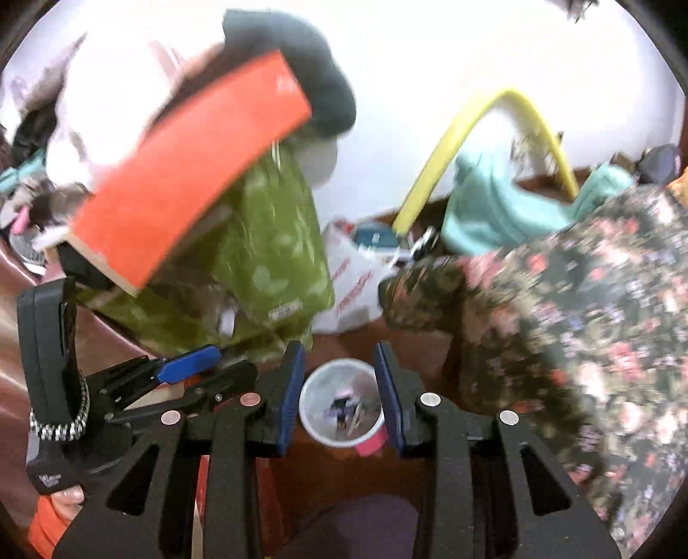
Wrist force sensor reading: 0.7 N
Using depth, how far is the white cup seen at (342, 404) from the green leaf-print bag seen at (275, 267) (centimetres)? Roughly is fine. Leave out the unit. -> 44
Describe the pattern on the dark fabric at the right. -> It has a floral print with pink and pale flowers.
i need the depth for the white cup seen at (342, 404)
(Unit: centimetres) Roughly is fine. Leave out the unit. -> 64
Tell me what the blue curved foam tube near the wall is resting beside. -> The curved tube near the wall is yellow, not blue, and it's beside a teal item.
How far is pixel (256, 333) away from pixel (416, 439) (centimetres)? Roughly is fine. Leave out the unit. -> 47
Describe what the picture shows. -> A black two-fingered gripper points at a pale round container of small items on a brown floor, with a cluttered pile including a green bag on the left and floral fabric on the right.
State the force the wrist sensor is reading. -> 0.7 N
